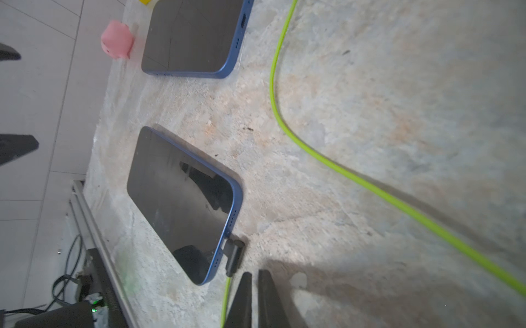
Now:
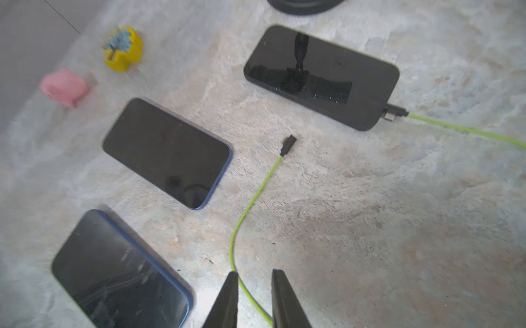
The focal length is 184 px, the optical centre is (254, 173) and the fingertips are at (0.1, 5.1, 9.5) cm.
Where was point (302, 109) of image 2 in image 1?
out of view
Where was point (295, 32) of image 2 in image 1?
out of view
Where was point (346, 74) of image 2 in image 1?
out of view
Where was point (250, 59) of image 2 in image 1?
out of view
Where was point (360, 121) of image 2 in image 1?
out of view
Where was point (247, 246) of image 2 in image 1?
[299, 82]
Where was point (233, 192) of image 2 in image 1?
[265, 26]
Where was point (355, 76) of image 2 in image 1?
out of view
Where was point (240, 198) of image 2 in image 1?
[276, 26]
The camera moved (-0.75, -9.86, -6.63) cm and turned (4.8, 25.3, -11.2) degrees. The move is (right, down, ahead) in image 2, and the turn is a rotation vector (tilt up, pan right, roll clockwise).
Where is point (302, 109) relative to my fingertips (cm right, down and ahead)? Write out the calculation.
Same point in image 1: out of view, so can't triangulate
Depth ≈ 19.5 cm
Right of the camera ≈ 5.0 cm
Down from the camera ≈ -6.4 cm
Offset = (right, down, depth) - fingertips = (5.0, -6.4, 19.5) - (0.1, 5.1, 9.5) = (4.9, -11.5, 10.0) cm
Between the fingers? no
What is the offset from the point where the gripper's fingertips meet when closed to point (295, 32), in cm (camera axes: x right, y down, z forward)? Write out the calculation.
Same point in image 1: out of view, so can't triangulate
Depth ≈ 21.1 cm
Right of the camera ≈ 4.6 cm
Down from the camera ≈ -15.2 cm
Offset = (right, down, depth) - fingertips = (4.6, -15.2, 21.1) - (0.1, 5.1, 9.5) = (4.5, -20.3, 11.6) cm
Between the fingers? no
